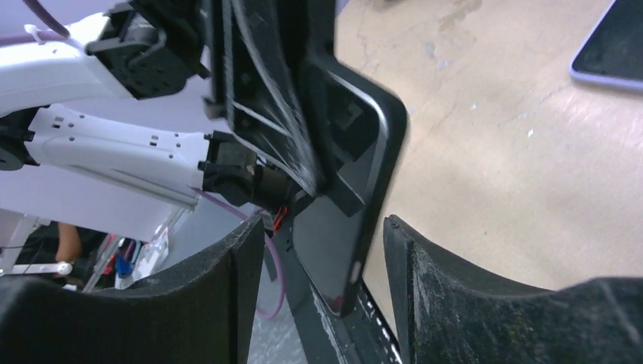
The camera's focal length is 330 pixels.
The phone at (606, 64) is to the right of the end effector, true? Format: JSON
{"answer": true}
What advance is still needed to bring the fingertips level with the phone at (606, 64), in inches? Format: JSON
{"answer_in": 6.5}
